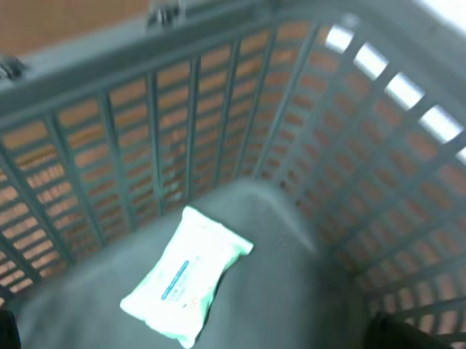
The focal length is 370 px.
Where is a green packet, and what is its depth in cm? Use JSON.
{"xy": [170, 301], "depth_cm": 36.7}
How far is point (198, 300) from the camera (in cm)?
36.8
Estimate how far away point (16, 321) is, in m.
0.37
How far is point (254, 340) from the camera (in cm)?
37.3
